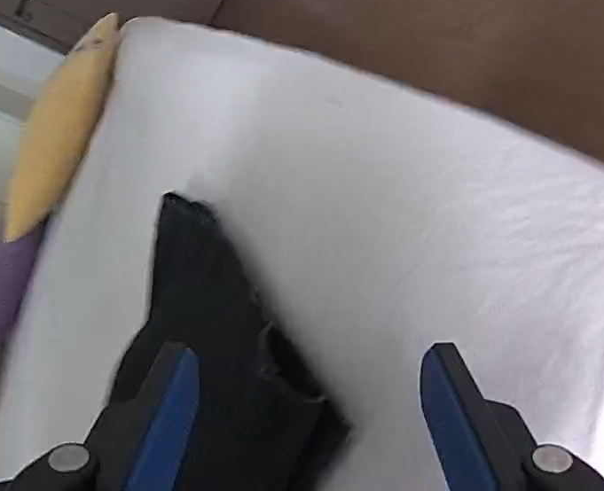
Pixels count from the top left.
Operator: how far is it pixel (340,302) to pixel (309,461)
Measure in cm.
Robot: 6.4 cm
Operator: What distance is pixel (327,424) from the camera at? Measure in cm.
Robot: 19.5 cm
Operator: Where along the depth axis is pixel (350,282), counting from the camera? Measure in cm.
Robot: 21.8 cm
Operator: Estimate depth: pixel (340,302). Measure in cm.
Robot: 21.8 cm
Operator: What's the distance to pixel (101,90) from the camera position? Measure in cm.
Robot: 103.8 cm
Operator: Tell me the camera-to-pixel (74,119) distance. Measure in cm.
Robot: 104.7 cm
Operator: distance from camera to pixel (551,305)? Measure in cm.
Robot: 14.2 cm
